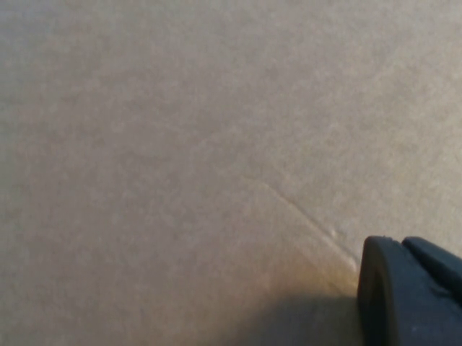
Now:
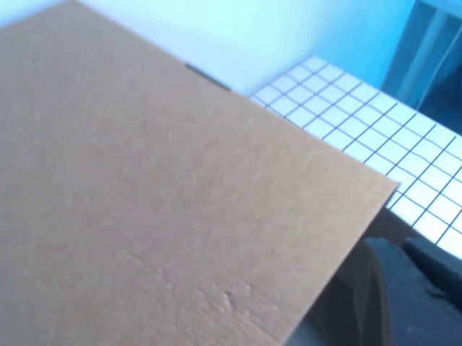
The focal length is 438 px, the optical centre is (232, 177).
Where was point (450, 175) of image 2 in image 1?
out of view
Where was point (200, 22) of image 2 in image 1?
out of view
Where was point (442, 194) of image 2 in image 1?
out of view
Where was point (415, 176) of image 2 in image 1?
out of view
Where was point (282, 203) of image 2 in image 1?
out of view
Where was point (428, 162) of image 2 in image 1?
out of view
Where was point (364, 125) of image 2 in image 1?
out of view
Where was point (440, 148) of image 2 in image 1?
out of view
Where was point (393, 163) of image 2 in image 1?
out of view
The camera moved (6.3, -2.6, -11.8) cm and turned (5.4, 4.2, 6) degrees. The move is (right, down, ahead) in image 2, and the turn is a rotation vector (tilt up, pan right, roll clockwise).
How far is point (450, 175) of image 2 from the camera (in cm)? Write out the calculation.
Match in image 1: out of view, so can't triangulate
Depth ≈ 70.9 cm
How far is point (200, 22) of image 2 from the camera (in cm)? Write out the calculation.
Match in image 1: out of view, so can't triangulate
Depth ≈ 61.2 cm
